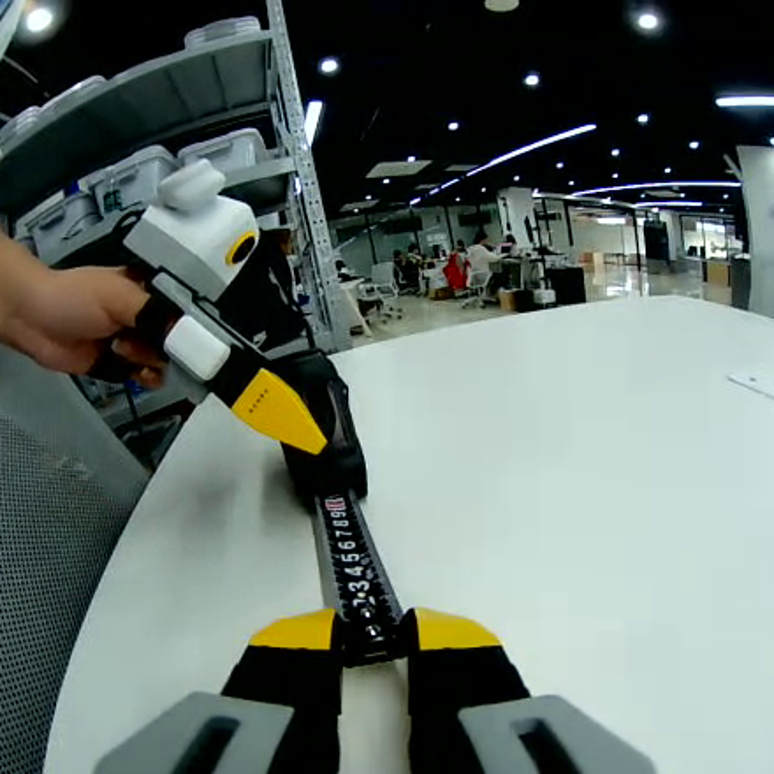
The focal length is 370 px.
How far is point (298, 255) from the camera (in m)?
1.37
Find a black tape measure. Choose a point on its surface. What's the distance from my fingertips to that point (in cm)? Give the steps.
Where the fingertips would meet: pixel (388, 604), depth ≈ 12.5 cm
Black tape measure: pixel (365, 602), depth ≈ 12.8 cm
Forward = object depth - fingertip depth = 12.8 - 12.5 = 0.3 cm
Right of the fingertips ≈ -0.9 cm
Down from the fingertips ≈ 0.0 cm
Distance = √(forward² + right² + down²) = √(0.3² + (-0.9)² + 0.0²) = 0.9 cm
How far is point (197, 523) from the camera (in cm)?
22.7
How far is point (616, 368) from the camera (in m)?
0.32
